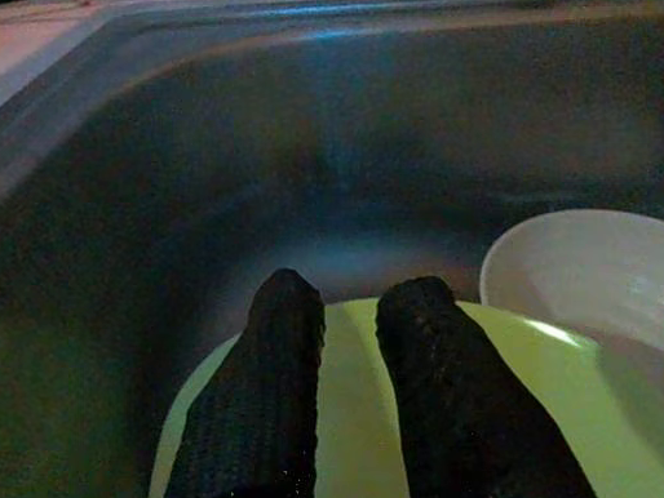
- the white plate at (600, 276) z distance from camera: 11.7 in
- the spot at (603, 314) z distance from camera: 11.4 in
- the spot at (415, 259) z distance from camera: 13.1 in
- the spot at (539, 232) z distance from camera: 12.2 in
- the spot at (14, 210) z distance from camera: 6.8 in
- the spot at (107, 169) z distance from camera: 8.6 in
